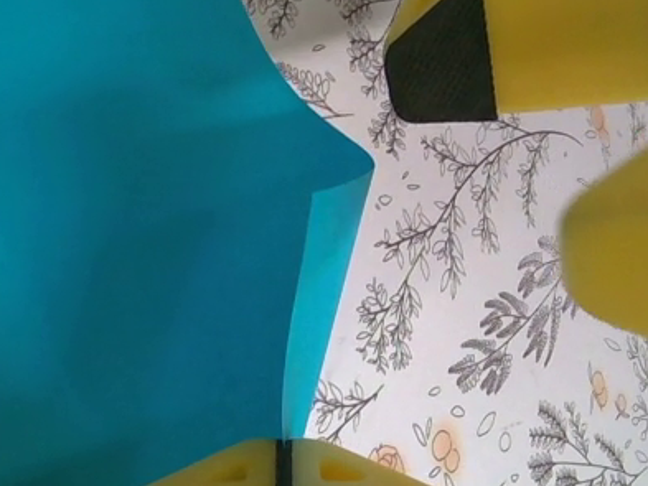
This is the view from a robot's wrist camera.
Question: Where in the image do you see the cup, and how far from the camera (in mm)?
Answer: This photo doesn't show any cup.

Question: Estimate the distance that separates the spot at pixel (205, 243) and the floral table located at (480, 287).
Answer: A string stretched from the spot at pixel (205, 243) to the floral table located at (480, 287) would measure 105mm.

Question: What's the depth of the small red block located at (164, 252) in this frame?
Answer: I can't find the small red block in this picture.

